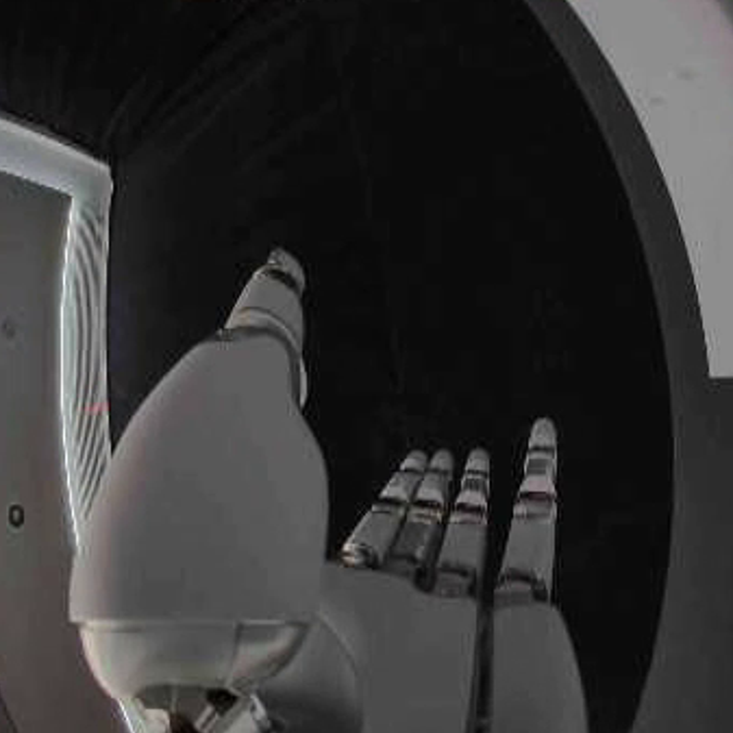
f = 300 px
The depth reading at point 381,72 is 65.4 centimeters.
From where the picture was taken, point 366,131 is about 66.5 centimeters away.
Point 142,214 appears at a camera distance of 99.3 centimeters.
